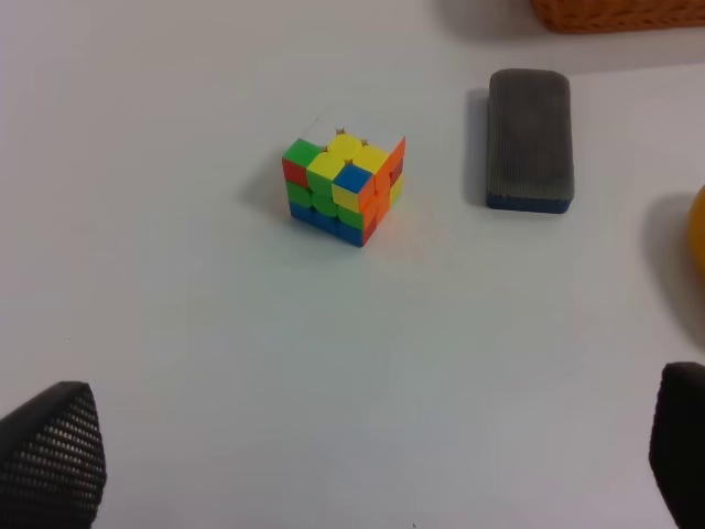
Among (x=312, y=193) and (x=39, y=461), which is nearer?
(x=39, y=461)

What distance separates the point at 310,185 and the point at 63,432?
234mm

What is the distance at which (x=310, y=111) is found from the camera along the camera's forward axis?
40.6 cm

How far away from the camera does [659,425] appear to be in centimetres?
11.9

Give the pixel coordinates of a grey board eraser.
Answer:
[530,139]

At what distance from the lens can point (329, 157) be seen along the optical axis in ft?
1.058

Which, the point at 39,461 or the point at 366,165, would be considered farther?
the point at 366,165

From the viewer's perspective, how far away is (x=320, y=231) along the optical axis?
0.350 m

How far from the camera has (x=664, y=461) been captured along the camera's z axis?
0.386ft

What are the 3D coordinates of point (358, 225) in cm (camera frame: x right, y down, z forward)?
(0.4, -2.2, 33.2)

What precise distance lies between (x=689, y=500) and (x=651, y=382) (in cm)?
20.0

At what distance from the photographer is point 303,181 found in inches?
12.95

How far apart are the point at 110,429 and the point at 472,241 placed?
7.63 inches

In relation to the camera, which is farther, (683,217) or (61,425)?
(683,217)

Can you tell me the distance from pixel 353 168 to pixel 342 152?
11 mm

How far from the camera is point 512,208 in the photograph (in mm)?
349

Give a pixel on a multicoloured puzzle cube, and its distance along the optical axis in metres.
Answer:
(344, 187), 0.313 metres

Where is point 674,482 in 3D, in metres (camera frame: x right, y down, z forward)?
(0.055, 0.036, 0.114)

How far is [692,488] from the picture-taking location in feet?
0.358
